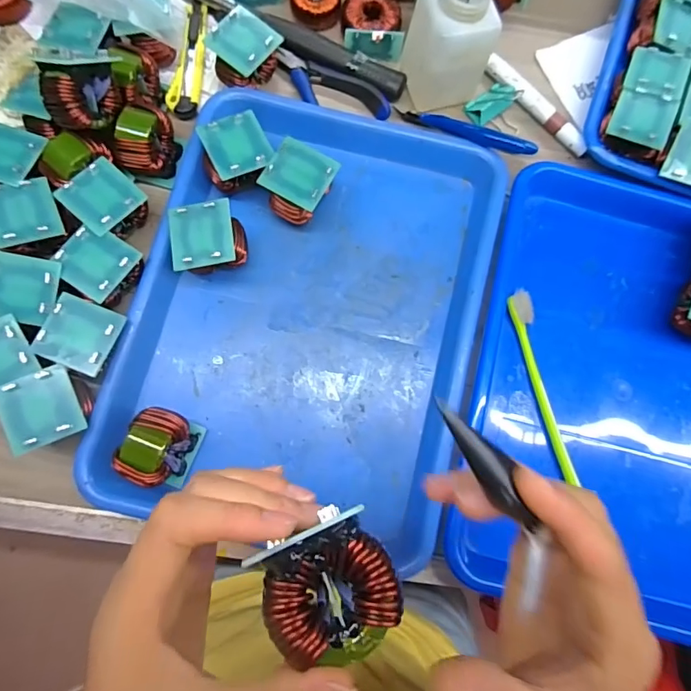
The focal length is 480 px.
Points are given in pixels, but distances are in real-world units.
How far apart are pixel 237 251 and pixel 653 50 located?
1.255 feet

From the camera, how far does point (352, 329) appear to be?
0.37 m

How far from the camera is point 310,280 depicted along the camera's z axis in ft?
1.24

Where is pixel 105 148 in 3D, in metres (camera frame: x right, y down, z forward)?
(-0.176, -0.145, 0.349)

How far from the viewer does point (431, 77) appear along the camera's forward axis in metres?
0.39

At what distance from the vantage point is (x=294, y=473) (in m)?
0.35

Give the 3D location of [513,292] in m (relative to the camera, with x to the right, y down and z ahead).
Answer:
(0.130, -0.041, 0.370)

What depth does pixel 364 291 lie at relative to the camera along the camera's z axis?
37.7 centimetres

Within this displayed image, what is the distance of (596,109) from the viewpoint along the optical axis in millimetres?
404

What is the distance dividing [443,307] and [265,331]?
14.1 cm

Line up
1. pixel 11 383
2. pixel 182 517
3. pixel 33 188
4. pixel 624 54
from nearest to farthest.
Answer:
pixel 182 517, pixel 11 383, pixel 33 188, pixel 624 54

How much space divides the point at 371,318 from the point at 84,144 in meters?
0.24

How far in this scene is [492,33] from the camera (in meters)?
0.35

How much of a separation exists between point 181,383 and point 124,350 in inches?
1.83

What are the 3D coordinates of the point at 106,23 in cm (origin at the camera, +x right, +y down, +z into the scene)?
(-18.2, -24.5, 36.2)

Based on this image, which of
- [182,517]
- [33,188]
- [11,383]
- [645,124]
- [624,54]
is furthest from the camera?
[624,54]

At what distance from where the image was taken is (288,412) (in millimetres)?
356

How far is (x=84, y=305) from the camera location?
322 mm

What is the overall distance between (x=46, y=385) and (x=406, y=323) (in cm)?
25.5

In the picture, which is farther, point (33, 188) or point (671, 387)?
point (671, 387)

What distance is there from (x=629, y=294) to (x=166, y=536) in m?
0.39

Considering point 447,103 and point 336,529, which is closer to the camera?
point 336,529

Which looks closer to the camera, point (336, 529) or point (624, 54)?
point (336, 529)
